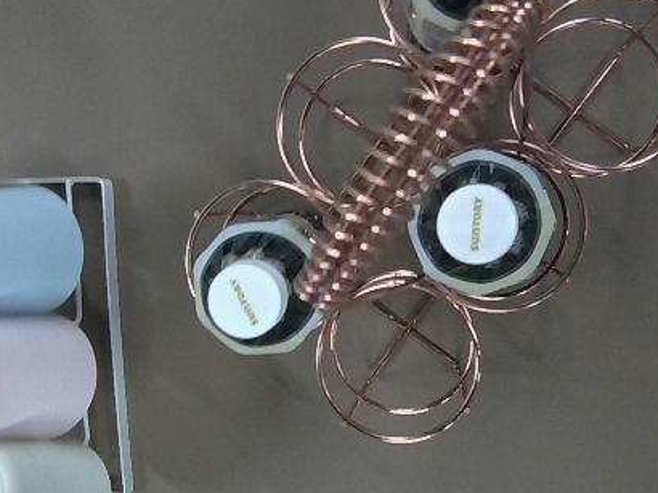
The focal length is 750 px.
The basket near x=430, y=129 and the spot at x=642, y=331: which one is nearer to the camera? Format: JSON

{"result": "basket near x=430, y=129"}

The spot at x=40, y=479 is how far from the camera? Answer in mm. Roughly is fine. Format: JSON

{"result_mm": 406}

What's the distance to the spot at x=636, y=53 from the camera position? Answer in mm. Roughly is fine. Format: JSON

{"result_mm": 473}

